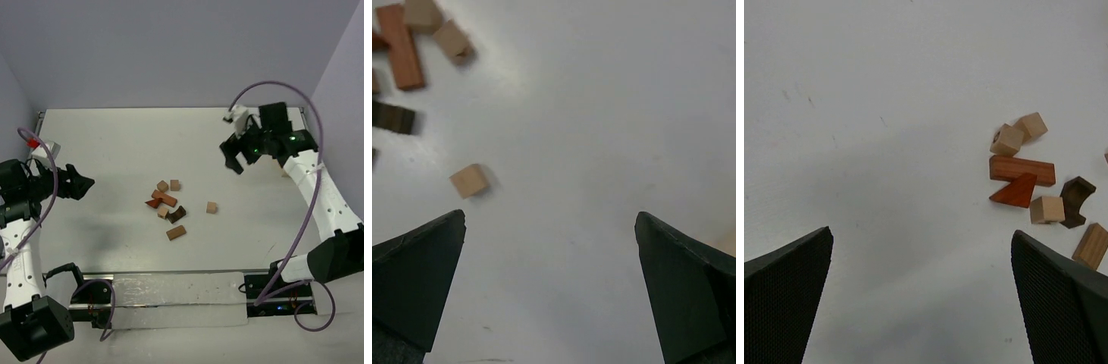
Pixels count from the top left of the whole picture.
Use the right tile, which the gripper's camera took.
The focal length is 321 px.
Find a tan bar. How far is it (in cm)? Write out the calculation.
Pixel: (1092, 246)
Endpoints: (1081, 239), (1106, 252)
Span in pixels = √((1106 − 1081)² + (252 − 239)²) = 28 px
Actual span ≈ 3.5 cm
Depth = focal length × actual span ÷ span in pixels = 321 × 3.5 ÷ 28 = 40.1 cm
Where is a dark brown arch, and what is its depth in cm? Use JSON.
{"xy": [1076, 202], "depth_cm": 42.3}
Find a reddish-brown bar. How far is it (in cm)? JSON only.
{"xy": [1021, 170], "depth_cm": 41.1}
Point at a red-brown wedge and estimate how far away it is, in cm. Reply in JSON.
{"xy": [1015, 192], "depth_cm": 38.2}
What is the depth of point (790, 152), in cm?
35.3
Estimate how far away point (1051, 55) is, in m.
0.51
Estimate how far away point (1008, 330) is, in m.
0.36
